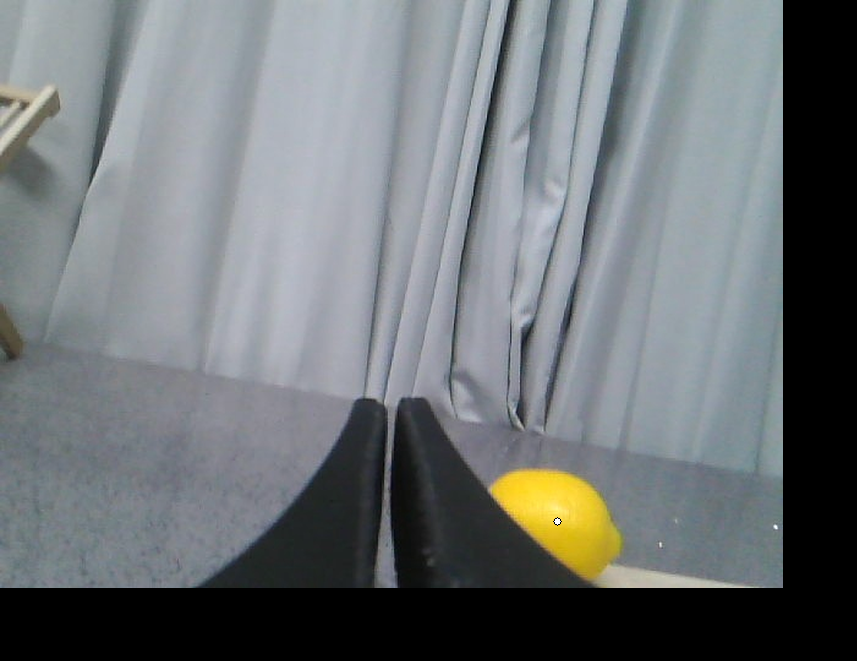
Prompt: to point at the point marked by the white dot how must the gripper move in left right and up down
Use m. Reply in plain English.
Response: Aiming the tool tip at the point marked by the white dot without moving forward requires 0.102 metres right and 0.197 metres down.

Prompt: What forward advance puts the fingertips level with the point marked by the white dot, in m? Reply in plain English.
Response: Counting only the direction the gripper points, the point marked by the white dot is ahead of the jaw tips by 0.190 metres.

